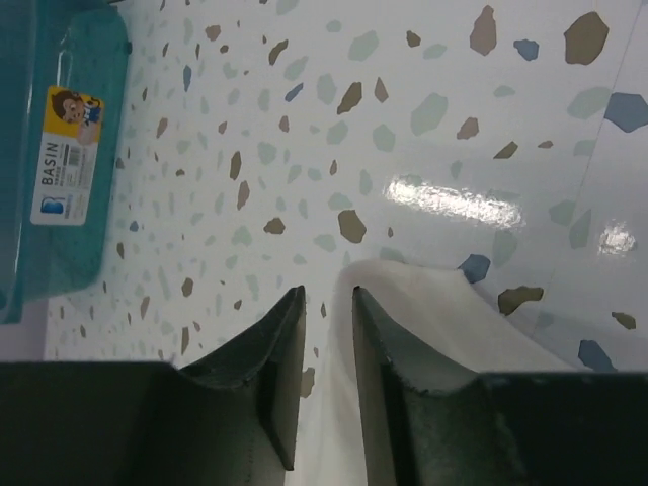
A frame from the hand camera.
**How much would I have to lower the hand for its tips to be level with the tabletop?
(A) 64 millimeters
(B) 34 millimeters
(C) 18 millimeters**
(A)

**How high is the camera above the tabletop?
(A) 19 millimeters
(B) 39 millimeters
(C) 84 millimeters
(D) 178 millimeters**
(D)

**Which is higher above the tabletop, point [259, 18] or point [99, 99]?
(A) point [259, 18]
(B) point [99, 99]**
(B)

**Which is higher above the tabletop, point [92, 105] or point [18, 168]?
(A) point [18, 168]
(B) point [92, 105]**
(A)

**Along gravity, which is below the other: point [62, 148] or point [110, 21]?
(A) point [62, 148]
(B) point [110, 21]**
(B)

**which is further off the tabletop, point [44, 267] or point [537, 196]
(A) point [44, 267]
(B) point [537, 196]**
(A)

